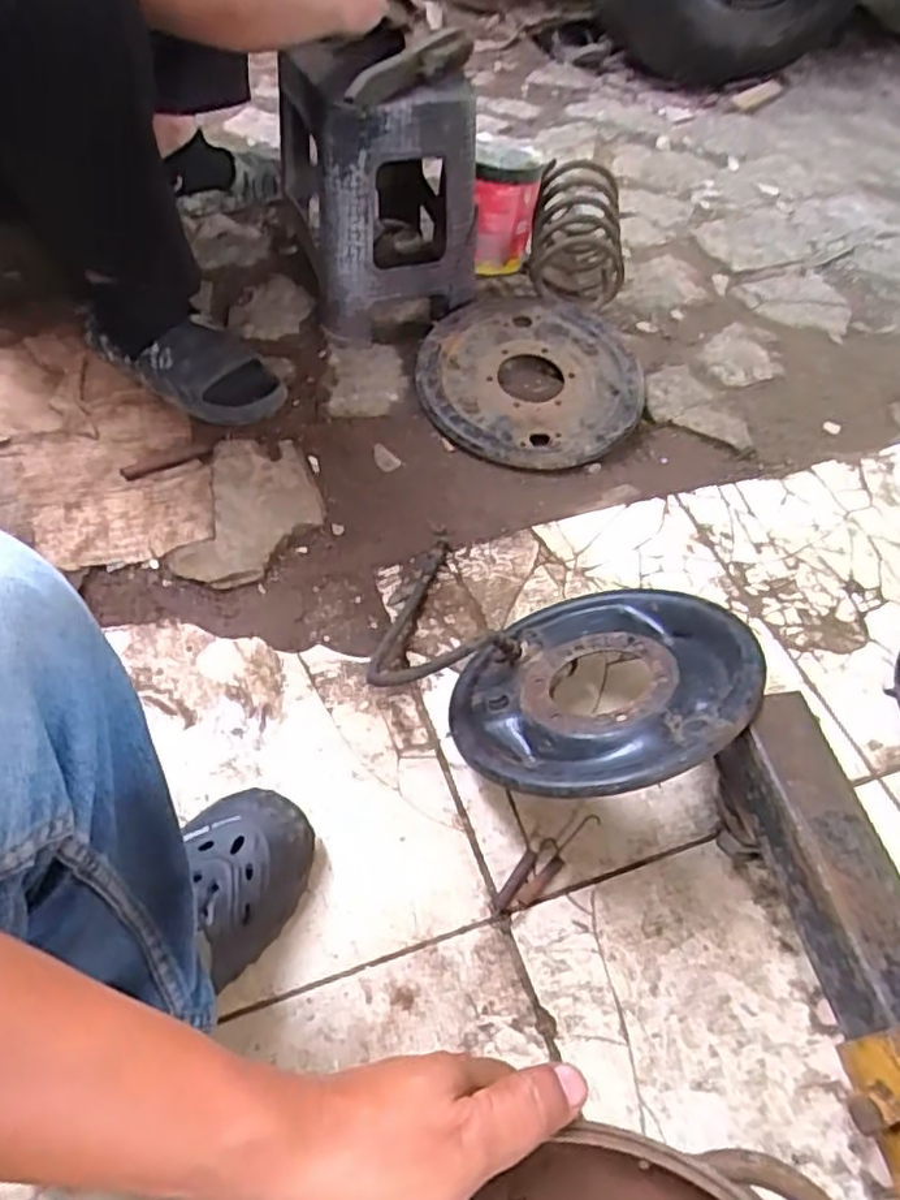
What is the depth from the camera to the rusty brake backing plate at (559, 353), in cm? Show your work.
Edge pixels: (415, 383), (645, 383)
Actual size parallel to the image plane ~ 31.5 cm
Size in pixels = 645 - 415 = 230 px
Focal length ~ 780 px
Depth = focal length * actual size / size in pixels = 780 * 31.5 / 230 = 106.8 cm
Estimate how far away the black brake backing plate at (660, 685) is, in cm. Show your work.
Edge pixels: (449, 731), (766, 661)
Actual size parallel to the image plane ~ 29.1 cm
Size in pixels = sqrt((766 - 449)**2 + (731 - 661)**2) = 325 px
Depth = focal length * actual size / size in pixels = 780 * 29.1 / 325 = 69.8 cm
